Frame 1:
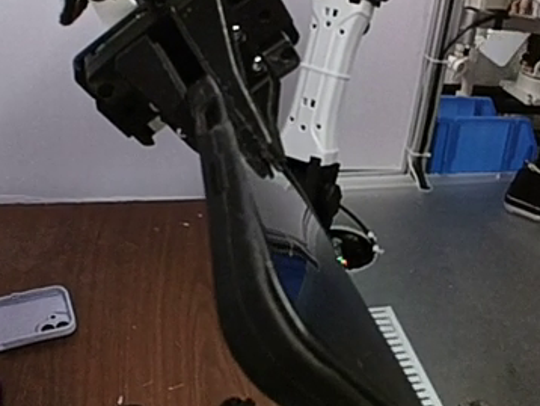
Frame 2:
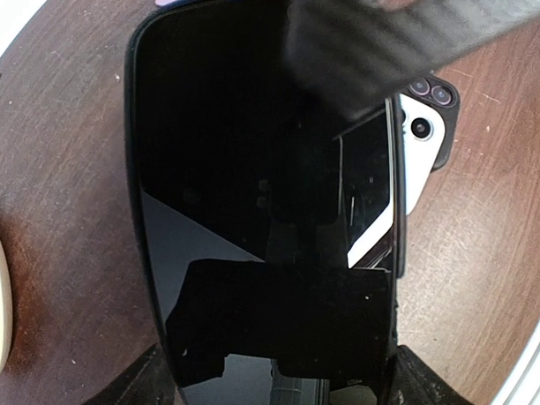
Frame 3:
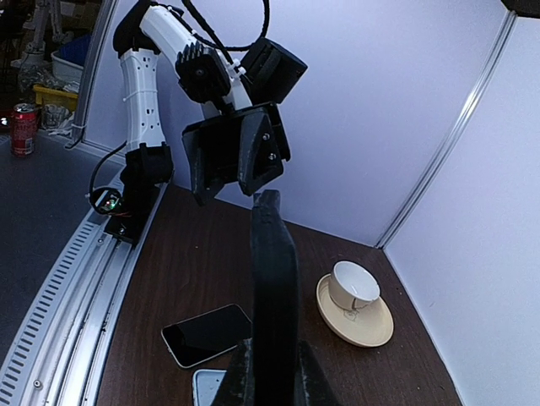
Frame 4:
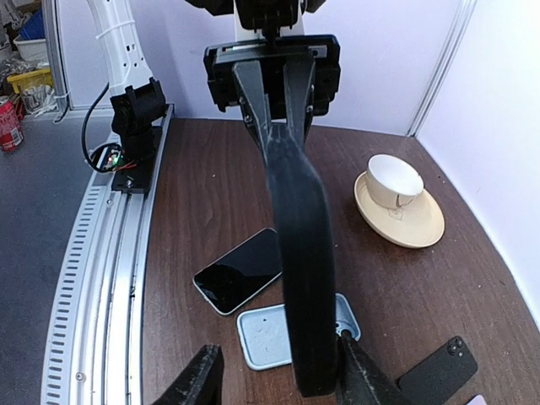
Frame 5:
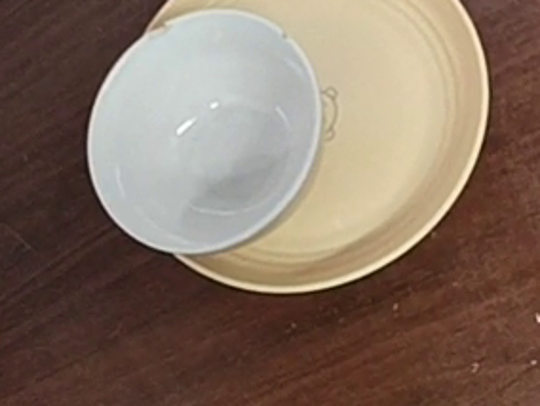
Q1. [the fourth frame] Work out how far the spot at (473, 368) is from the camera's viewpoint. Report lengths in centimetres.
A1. 31

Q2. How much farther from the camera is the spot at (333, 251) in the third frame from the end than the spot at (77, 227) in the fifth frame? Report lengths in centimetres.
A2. 39

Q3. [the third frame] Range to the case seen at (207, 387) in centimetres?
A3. 32

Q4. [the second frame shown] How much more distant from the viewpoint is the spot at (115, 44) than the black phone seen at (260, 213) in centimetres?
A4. 16

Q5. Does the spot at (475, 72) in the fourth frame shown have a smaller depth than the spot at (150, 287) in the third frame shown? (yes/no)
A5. No.

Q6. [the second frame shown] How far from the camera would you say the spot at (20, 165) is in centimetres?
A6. 23

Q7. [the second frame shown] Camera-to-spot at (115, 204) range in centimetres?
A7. 21

